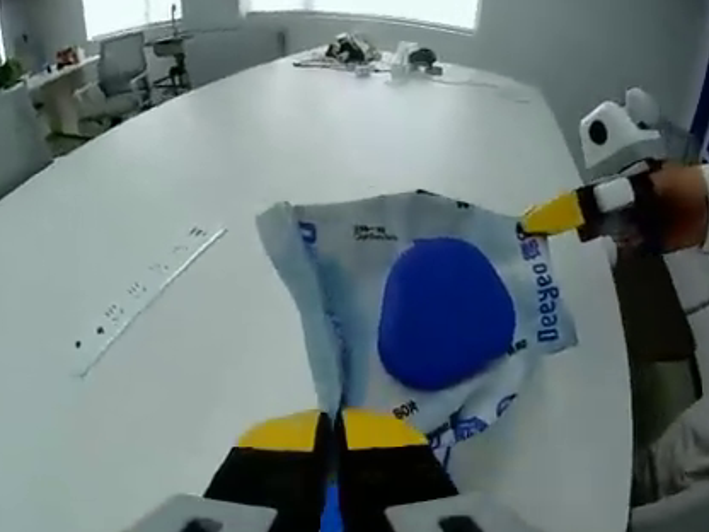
In camera coordinates, the spot at (351, 258) has a depth of 15.8cm.
The z-distance from the camera to the spot at (305, 176) is 60.0cm.
The 3D distance between the spot at (351, 258) and the spot at (563, 287) comes to 40.9cm.
The estimated depth of the spot at (440, 154) from the camera is 71.4cm.
Of the spot at (524, 280) and the spot at (126, 318), the camera is farther from the spot at (126, 318).
Of the two, the spot at (563, 287) and the spot at (215, 26), the farther is the spot at (215, 26).
Taking depth into account, the spot at (305, 176) and the spot at (215, 26) are 264.0cm apart.
Straight-line distance, the spot at (440, 154) to the spot at (126, 318): 64.3cm.
